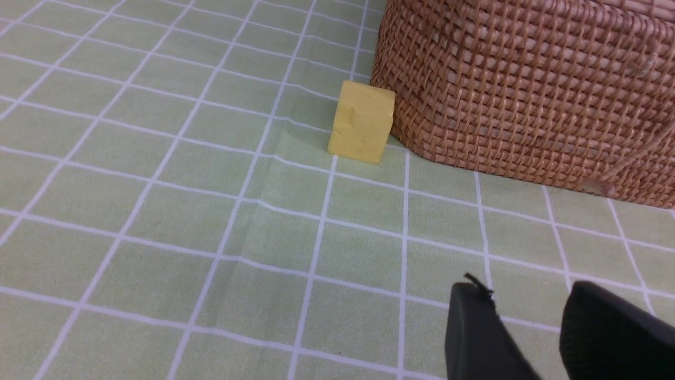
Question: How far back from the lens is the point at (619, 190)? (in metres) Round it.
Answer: 0.32 m

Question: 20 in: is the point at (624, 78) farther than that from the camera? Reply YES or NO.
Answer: NO

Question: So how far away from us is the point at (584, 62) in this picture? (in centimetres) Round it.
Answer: 26 cm

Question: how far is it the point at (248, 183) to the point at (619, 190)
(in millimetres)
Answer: 244 mm

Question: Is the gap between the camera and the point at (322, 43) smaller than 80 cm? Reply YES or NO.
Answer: YES

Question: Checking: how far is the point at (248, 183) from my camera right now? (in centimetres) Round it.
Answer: 27 cm

